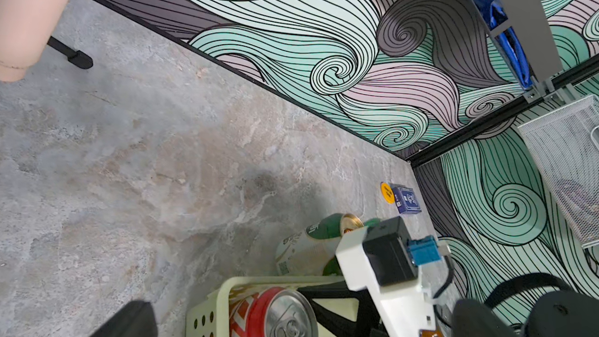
1. The red can — how far ahead of the fingertips along the approach axis?
0.090 metres or so.
2. Lateral offset direction of the red can relative to the TCP: left or right?
Left!
